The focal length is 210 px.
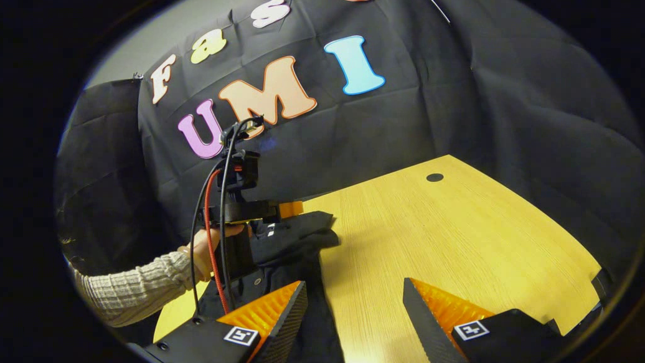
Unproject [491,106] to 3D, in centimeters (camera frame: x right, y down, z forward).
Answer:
(77.0, -45.8, 67.4)

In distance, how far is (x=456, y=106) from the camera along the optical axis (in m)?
0.721

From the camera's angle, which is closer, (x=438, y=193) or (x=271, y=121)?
(x=438, y=193)

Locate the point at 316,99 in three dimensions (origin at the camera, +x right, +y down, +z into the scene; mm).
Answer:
(-32, -380, 774)

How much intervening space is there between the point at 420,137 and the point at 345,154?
0.329m

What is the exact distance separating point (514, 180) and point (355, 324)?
3.475 feet

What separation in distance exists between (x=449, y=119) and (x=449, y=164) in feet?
0.872

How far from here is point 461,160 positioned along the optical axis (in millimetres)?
793

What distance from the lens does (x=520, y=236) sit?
25.7 centimetres

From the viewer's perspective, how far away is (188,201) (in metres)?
0.961

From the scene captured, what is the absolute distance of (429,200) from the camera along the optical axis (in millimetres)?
501

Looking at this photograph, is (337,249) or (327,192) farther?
(327,192)

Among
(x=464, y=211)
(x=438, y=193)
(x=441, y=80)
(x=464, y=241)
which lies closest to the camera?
(x=464, y=241)

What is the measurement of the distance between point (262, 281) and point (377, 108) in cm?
77.3

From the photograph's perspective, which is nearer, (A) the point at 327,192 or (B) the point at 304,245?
(B) the point at 304,245

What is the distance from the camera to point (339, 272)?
35.6 cm

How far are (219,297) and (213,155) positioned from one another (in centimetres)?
74.6

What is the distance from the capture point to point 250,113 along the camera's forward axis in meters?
0.809

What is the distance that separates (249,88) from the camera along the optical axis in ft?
2.535

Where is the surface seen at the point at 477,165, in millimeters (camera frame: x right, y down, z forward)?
(739, -121, 793)

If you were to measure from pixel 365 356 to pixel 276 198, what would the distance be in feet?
2.672

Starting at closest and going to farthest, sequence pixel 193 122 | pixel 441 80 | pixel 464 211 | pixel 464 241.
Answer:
pixel 464 241 → pixel 464 211 → pixel 441 80 → pixel 193 122

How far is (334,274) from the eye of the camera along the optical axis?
35.6cm
